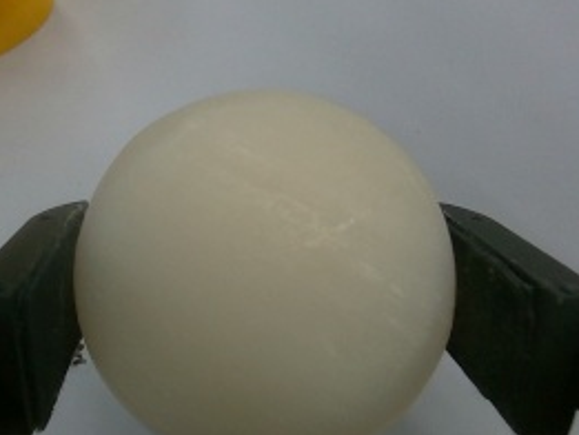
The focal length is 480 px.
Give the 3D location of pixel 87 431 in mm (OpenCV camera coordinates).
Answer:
(-56, 59, 127)

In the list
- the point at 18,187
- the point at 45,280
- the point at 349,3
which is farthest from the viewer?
the point at 349,3

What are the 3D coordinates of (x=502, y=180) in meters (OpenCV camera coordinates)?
(0.061, -0.011, 0.151)

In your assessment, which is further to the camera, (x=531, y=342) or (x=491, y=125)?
(x=491, y=125)

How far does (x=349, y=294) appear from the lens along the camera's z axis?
0.077 m

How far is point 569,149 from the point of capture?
6.08 inches

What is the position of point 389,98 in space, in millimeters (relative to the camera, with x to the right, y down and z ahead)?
(30, -37, 156)

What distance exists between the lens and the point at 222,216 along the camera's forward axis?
0.245ft

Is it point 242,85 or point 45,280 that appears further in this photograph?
point 242,85

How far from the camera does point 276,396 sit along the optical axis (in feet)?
0.245

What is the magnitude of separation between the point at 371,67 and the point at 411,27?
20mm

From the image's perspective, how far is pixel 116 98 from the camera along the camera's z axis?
15.2 cm

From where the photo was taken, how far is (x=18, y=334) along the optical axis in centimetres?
6.1

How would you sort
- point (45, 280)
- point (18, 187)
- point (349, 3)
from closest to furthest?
1. point (45, 280)
2. point (18, 187)
3. point (349, 3)

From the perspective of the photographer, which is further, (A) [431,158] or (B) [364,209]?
(A) [431,158]

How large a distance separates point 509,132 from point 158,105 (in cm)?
10.8

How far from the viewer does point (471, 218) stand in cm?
9.3

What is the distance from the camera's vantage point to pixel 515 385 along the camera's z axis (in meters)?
0.077

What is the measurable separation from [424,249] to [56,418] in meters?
0.110

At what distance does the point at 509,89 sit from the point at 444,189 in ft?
0.128

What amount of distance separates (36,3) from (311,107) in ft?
0.407

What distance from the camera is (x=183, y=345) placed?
0.075m

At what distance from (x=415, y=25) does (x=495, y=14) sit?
0.084 feet
